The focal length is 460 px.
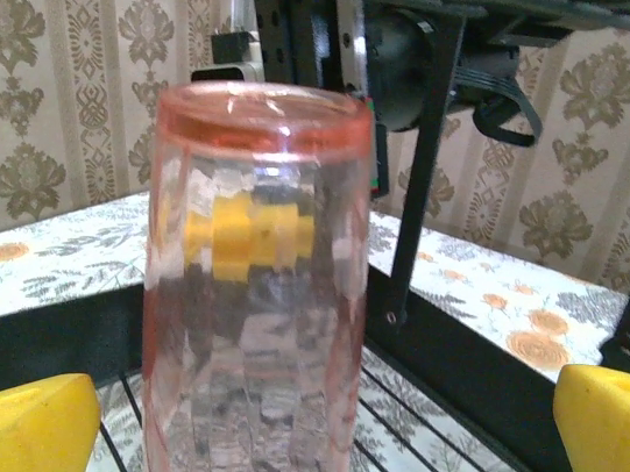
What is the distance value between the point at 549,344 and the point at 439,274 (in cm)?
10.2

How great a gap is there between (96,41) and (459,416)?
0.447 meters

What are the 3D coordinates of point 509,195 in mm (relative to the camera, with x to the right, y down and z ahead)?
(205, -42, 476)

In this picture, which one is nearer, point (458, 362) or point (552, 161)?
point (458, 362)

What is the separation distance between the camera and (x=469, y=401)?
21.1 cm

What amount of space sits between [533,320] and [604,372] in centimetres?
27.9

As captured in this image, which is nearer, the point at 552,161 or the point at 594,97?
the point at 594,97

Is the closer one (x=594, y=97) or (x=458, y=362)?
(x=458, y=362)

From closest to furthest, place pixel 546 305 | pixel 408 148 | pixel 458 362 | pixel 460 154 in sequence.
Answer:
pixel 458 362 → pixel 546 305 → pixel 460 154 → pixel 408 148

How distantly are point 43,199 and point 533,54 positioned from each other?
0.490 meters

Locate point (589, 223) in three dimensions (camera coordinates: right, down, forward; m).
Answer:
(0.269, -0.012, 0.442)

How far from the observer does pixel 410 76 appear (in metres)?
0.203

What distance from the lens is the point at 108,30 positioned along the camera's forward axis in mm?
437

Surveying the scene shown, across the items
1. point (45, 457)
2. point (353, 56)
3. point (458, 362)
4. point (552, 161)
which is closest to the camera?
point (45, 457)

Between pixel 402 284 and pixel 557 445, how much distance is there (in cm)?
8.9

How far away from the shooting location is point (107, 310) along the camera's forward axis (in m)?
0.202

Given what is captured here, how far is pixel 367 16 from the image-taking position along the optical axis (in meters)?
0.188

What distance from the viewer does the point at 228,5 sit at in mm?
551

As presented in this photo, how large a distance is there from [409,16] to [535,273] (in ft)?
0.925

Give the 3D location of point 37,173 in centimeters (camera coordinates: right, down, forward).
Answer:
(-26.3, -5.9, 42.5)

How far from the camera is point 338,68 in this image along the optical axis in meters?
0.199

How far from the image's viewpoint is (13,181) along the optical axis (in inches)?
16.10

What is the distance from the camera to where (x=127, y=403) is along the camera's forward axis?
0.230 meters
